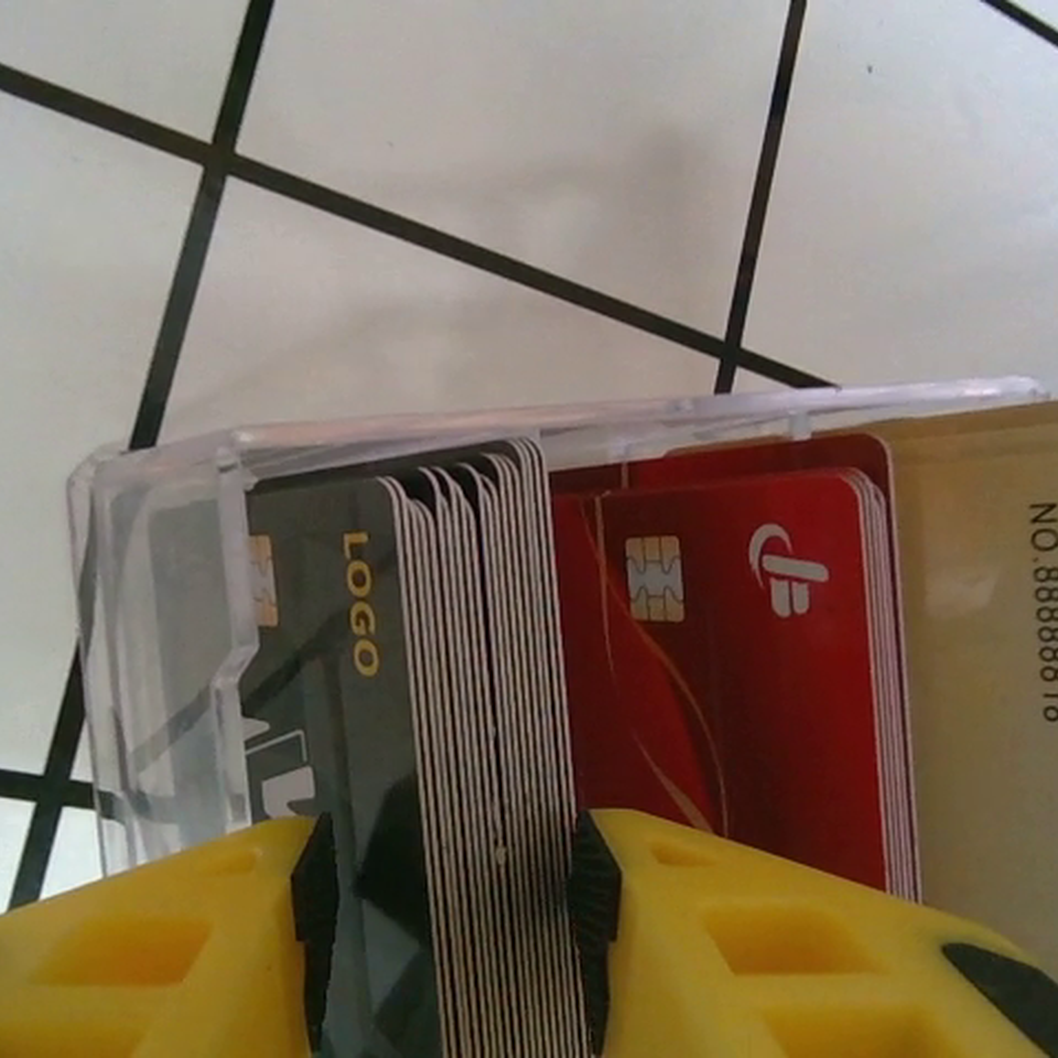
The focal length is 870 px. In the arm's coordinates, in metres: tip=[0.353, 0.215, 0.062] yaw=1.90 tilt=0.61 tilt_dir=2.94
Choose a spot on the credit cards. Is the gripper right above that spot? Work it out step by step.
Credit cards: pixel (470, 662)
Where the gripper would land: (455, 859)
Offset right in the picture ≈ 0.000 m
Offset up in the picture ≈ 0.022 m
Picture right, in the arm's axes = (cos(yaw), sin(yaw)) = (cos(1.90), sin(1.90)) = (-0.323, 0.946)
Picture up, in the arm's axes = (-sin(yaw), cos(yaw)) = (-0.946, -0.323)
Move = offset right * picture right + offset up * picture up = 0.000 * (-0.323, 0.946) + 0.022 * (-0.946, -0.323) = (-0.021, -0.007) m
Goal = tip + move = (0.353, 0.215) + (-0.021, -0.007) = (0.332, 0.208) m
Distance to move = sqrt((-0.021)^2 + (-0.007)^2) = 0.022 m
Lined up (within 0.02 m)? 0.022 >= 0.02, so no
